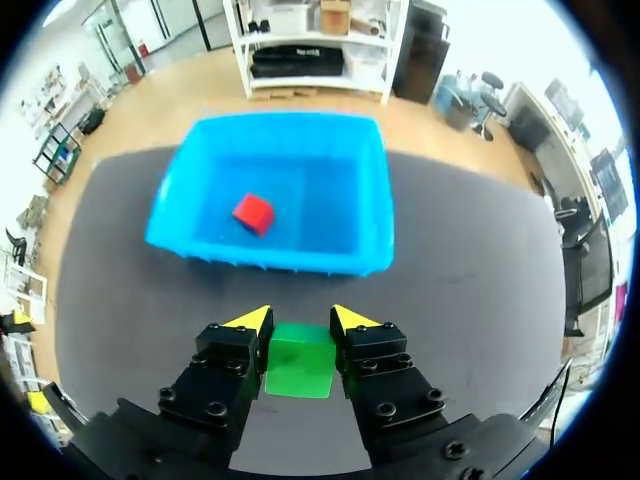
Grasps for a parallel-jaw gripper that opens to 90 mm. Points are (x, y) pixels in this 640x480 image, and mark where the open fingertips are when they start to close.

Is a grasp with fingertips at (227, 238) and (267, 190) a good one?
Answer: Yes

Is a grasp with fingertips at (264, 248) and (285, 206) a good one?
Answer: No

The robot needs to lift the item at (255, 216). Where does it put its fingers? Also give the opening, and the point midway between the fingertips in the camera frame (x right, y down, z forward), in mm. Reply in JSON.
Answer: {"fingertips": [[246, 240], [268, 199]], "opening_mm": 55, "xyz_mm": [-58, -15, 235]}

